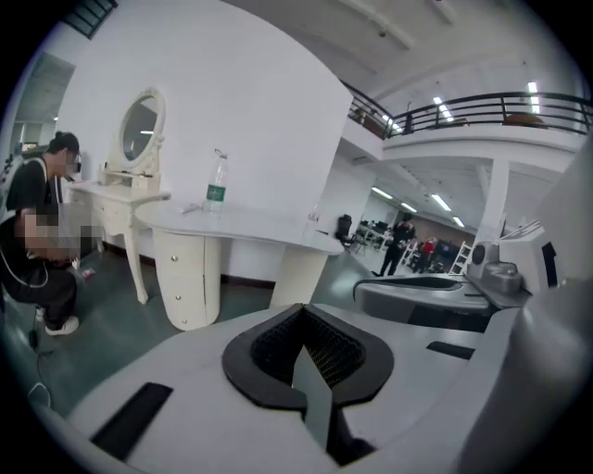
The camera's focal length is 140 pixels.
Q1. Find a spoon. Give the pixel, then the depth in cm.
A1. spoon not visible

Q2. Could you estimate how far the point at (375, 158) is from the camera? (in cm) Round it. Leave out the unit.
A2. 280

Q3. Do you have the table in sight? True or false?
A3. true

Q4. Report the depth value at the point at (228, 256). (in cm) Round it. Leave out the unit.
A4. 116

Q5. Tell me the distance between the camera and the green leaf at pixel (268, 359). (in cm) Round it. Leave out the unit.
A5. can't see any green leaf

